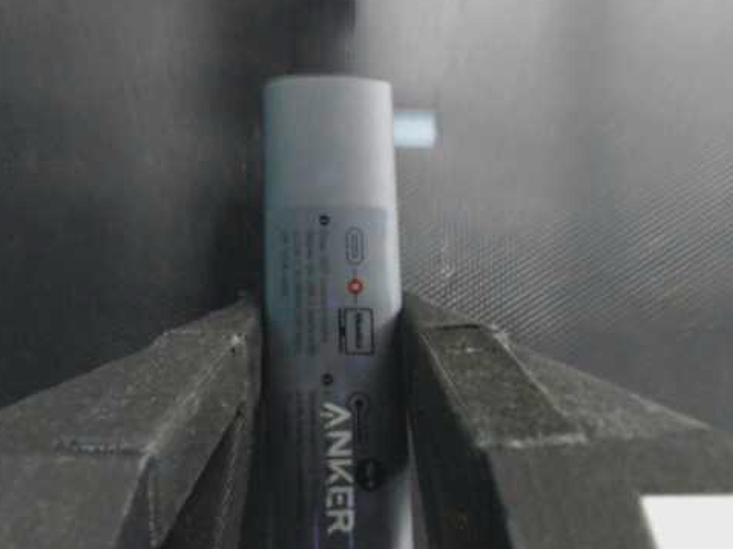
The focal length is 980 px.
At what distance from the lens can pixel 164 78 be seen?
0.179 m

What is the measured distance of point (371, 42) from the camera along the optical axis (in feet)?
0.615

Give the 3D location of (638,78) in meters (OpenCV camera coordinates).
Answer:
(0.054, -0.039, 0.196)

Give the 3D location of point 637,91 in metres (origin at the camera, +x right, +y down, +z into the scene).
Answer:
(0.054, -0.037, 0.195)

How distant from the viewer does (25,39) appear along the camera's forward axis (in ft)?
0.576

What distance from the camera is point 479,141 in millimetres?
189

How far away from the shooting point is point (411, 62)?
189 millimetres

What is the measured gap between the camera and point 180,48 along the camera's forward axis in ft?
0.591

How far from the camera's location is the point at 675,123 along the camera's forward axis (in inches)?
7.70

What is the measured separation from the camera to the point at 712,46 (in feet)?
0.654

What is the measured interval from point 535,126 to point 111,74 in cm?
8.1

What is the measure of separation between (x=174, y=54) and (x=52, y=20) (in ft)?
0.074

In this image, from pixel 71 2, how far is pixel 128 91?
0.78 inches

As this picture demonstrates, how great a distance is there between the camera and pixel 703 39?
19.9cm

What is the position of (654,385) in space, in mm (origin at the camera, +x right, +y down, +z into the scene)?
(55, 21, 187)
